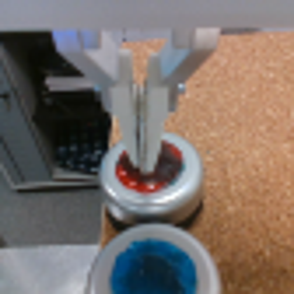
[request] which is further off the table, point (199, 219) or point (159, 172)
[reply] It's point (159, 172).
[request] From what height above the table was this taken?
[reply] It's 217 millimeters up.
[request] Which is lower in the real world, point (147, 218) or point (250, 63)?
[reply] Point (250, 63) is lower.
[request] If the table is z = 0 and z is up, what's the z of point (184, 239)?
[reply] It's 36 millimeters up.
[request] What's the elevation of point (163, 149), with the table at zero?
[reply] Its height is 39 millimeters.
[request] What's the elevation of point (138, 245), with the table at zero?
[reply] Its height is 45 millimeters.
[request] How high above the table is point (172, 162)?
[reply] It's 38 millimeters up.
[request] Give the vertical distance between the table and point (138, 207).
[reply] Its height is 34 millimeters.
